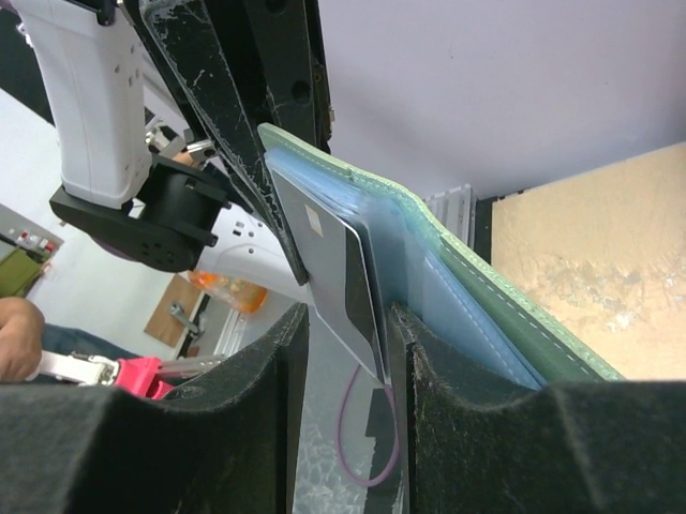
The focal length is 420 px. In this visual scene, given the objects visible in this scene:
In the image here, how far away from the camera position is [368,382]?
61.1cm

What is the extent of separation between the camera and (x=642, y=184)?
51.7 centimetres

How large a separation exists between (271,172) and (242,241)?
26.0cm

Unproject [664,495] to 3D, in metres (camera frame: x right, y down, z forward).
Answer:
(0.022, 0.017, 0.030)

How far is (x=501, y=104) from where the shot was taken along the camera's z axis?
1.873 feet

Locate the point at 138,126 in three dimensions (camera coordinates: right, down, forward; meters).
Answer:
(-0.169, -0.109, 0.333)

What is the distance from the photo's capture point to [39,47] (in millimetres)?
252

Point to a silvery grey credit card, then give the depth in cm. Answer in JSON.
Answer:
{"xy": [324, 257], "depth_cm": 16.2}

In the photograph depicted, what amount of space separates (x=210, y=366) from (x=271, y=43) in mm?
804

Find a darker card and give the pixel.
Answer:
(363, 281)

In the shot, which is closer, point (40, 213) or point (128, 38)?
point (128, 38)

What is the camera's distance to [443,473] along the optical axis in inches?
2.63

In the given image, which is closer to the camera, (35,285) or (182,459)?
(182,459)

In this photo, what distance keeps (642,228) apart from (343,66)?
1.415 feet

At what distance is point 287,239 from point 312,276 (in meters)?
0.020

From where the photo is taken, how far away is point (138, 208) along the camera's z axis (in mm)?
390

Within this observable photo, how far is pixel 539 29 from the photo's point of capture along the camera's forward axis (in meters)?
0.484

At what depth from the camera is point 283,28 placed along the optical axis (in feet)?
0.516

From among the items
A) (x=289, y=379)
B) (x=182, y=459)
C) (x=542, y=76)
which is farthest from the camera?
(x=542, y=76)
